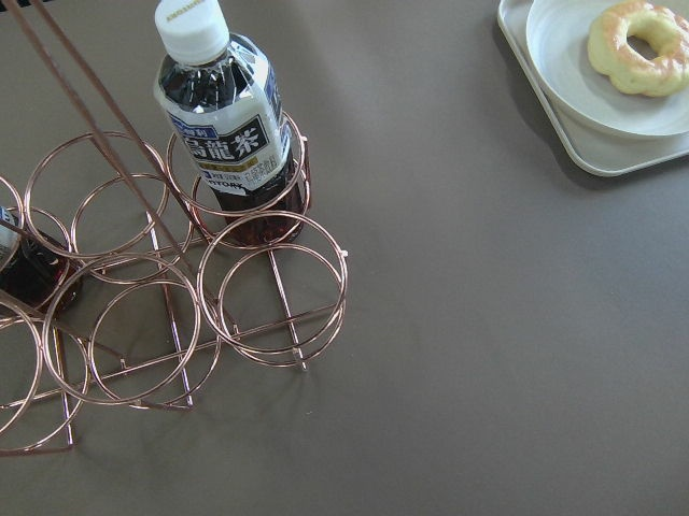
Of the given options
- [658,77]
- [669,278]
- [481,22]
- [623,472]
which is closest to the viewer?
[623,472]

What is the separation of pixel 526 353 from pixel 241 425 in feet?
0.74

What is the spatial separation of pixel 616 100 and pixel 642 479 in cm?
33.0

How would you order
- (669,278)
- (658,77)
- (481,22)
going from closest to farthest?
(669,278) < (658,77) < (481,22)

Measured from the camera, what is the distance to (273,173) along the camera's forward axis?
1.028 feet

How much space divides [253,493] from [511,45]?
455 mm

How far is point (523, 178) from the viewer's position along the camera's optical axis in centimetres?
44.5

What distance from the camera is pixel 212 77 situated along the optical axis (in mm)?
245

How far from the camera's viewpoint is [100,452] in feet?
1.19

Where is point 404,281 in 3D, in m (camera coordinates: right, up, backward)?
(0.048, -0.017, -0.410)

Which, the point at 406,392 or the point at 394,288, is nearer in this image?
the point at 406,392

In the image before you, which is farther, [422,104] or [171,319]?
[422,104]

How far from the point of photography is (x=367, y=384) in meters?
0.38

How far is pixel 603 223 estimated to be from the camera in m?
0.43

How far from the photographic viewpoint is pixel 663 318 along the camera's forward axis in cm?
40.4

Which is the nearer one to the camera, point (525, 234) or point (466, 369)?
point (466, 369)

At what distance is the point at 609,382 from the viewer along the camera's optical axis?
0.39 m

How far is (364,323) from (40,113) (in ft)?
1.15

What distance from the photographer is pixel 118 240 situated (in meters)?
0.42

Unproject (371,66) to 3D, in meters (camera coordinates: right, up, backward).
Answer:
(0.026, 0.188, -0.482)

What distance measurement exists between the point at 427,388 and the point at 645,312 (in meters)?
0.19

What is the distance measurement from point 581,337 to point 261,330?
25.4 centimetres

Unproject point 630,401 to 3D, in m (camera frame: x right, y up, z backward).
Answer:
(0.218, -0.108, -0.382)
